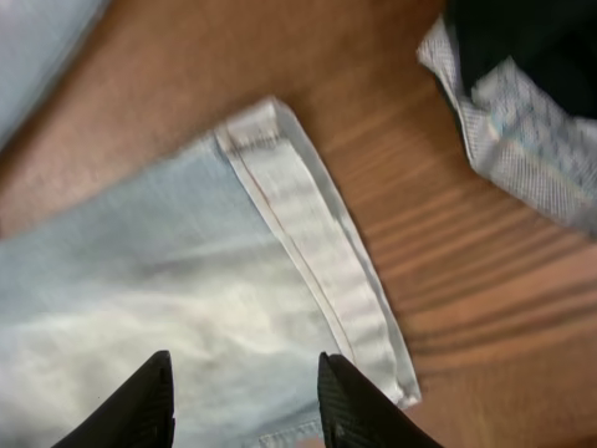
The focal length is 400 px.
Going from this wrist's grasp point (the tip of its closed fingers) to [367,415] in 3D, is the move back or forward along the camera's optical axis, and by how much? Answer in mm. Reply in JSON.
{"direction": "back", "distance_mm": 28}

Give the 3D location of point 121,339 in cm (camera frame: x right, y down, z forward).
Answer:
(-12.3, 8.0, 26.8)

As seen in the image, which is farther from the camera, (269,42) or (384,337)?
(384,337)

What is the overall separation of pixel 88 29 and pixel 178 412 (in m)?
0.25

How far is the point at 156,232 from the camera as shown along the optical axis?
23.6 centimetres

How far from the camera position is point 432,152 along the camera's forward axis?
0.672 feet

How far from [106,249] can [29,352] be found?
0.415 ft

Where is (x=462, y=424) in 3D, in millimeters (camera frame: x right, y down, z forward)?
(94, 117, 244)

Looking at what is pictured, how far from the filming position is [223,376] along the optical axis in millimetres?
261

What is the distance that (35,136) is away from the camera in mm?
236

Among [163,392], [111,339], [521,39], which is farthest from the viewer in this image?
[111,339]

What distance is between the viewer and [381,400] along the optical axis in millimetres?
72

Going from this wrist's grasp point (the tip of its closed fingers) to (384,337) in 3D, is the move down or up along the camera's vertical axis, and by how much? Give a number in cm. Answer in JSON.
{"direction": "down", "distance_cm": 3.0}

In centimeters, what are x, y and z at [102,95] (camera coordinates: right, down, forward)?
(-11.3, -7.5, 22.2)

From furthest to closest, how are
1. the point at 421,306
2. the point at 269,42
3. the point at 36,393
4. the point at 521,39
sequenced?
the point at 36,393, the point at 421,306, the point at 269,42, the point at 521,39

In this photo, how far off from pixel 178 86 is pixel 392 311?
0.562 feet

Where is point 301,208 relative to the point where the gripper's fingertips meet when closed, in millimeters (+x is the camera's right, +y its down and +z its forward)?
(12, -43, 127)

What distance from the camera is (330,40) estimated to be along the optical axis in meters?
0.20

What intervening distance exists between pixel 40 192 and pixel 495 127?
0.864 feet

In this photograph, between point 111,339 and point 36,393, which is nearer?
point 111,339

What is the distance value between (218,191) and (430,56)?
0.12 m

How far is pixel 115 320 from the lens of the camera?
26.4cm

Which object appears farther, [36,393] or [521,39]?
[36,393]

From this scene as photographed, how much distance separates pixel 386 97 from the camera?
0.658 feet

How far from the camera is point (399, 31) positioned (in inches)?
7.55

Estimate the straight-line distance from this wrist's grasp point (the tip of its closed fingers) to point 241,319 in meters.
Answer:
0.16

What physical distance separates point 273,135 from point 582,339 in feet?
0.62
